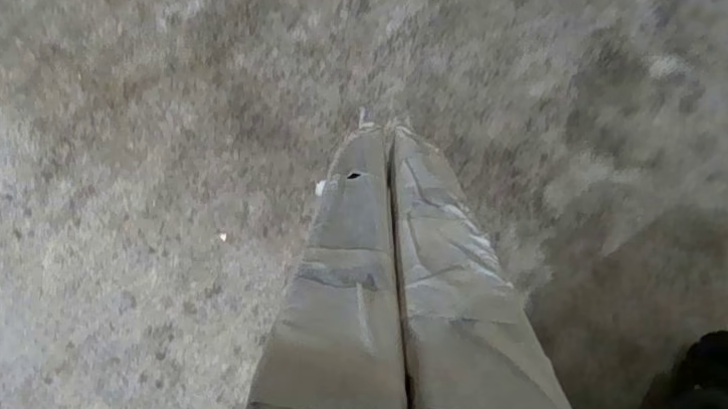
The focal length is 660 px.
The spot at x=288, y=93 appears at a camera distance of 52.8cm.
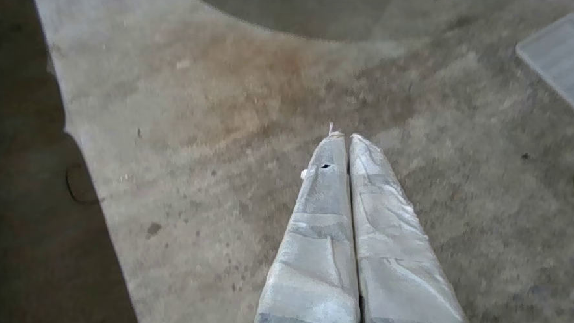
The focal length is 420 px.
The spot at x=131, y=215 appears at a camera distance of 72.7cm.
